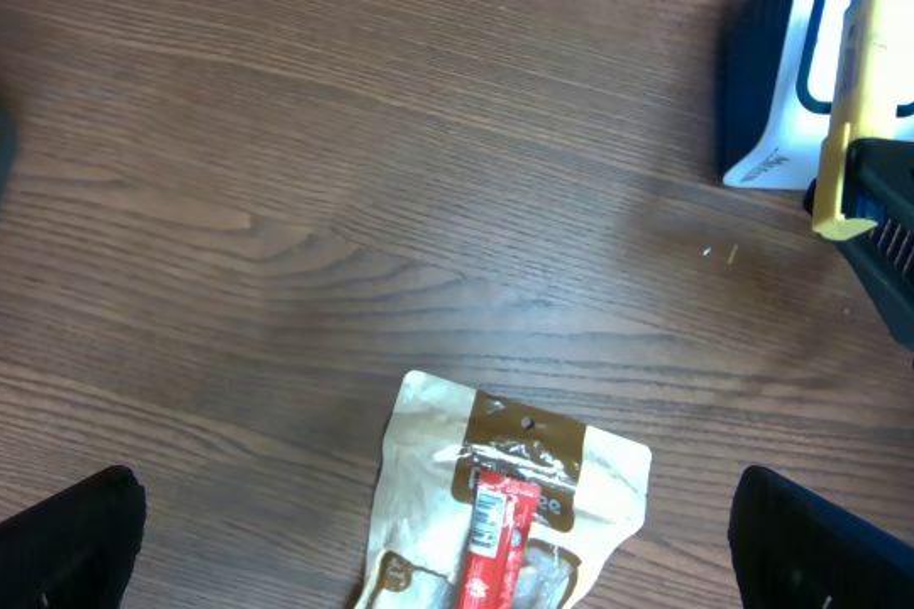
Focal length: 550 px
Operator: In the camera view, which way is the snack bag at (462, 432) from the yellow highlighter at (872, 66): left or right?
Robot: left
Operator: Vertical direction only, in the image: which way is the yellow highlighter at (872, 66) from the snack bag at (462, 432), up or down?
Robot: up
